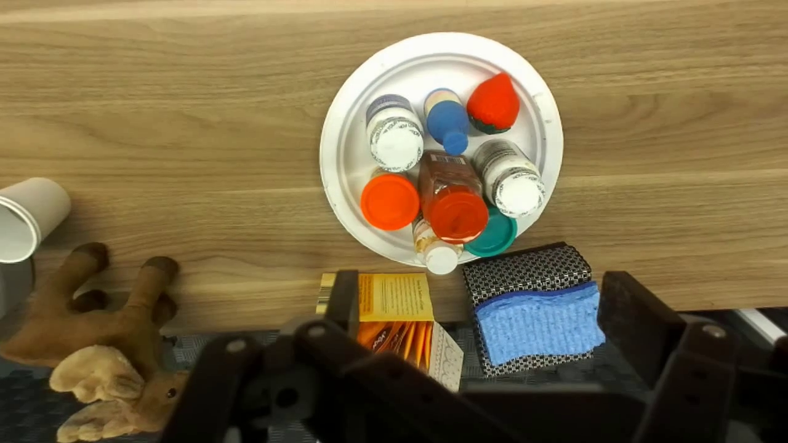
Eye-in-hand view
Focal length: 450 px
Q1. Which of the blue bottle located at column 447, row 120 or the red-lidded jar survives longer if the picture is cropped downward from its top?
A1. the red-lidded jar

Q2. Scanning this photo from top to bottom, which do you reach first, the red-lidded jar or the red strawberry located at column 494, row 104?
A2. the red strawberry

